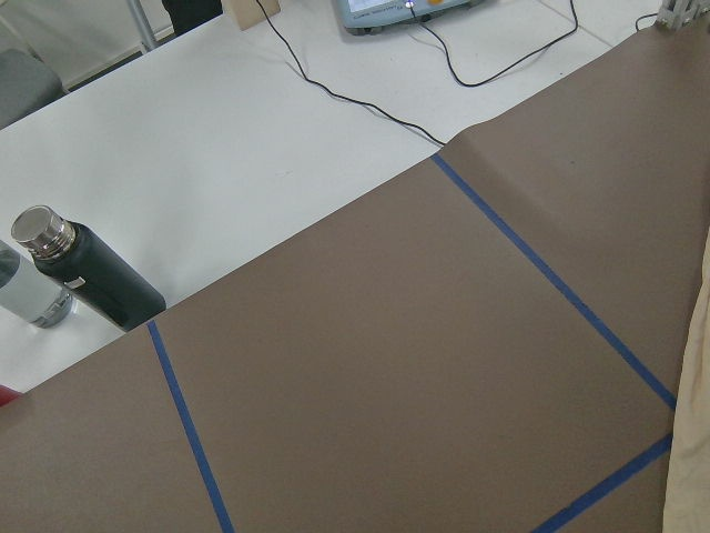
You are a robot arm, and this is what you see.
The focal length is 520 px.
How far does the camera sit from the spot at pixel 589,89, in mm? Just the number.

661

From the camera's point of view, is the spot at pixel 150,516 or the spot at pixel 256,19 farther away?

spot at pixel 256,19

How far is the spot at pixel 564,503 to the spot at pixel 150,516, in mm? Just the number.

380

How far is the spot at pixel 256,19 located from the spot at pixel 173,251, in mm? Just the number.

548

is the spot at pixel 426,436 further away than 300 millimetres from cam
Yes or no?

Yes.

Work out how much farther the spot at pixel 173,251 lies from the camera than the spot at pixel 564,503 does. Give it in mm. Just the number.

353

